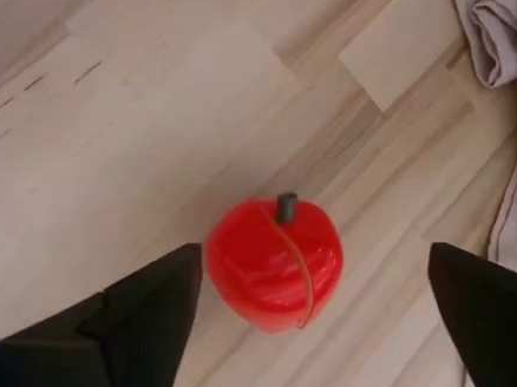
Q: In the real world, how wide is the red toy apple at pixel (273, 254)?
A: 58 millimetres.
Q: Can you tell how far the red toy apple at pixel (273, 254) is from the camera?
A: 153 millimetres.
